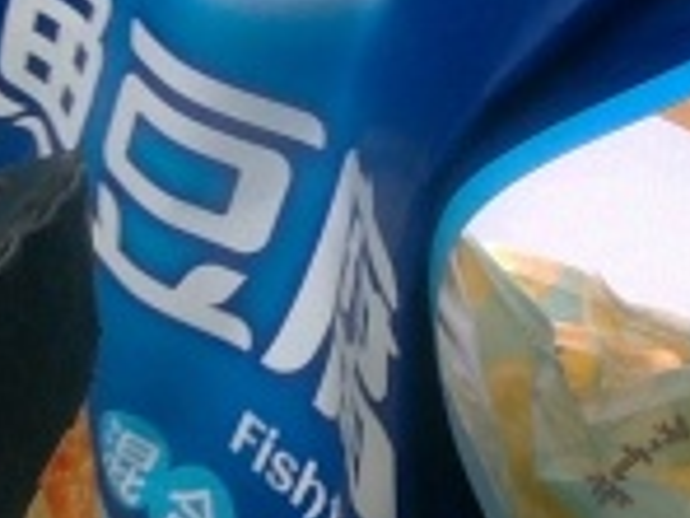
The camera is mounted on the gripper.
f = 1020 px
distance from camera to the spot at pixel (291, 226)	13.5 centimeters
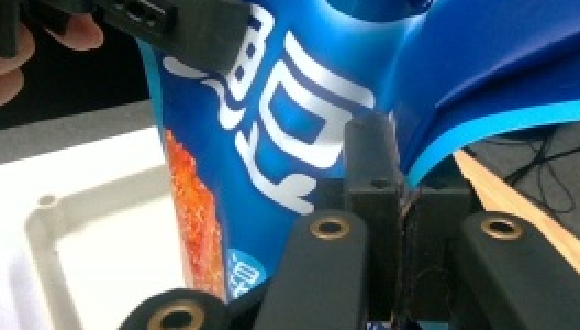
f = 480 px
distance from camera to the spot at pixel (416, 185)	8.3 centimeters
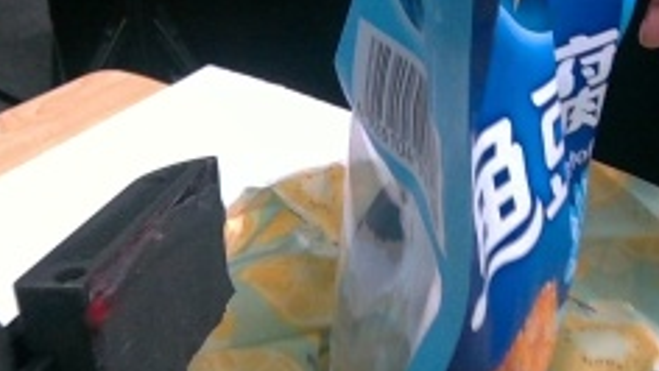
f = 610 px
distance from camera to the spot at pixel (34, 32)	199.1 centimeters
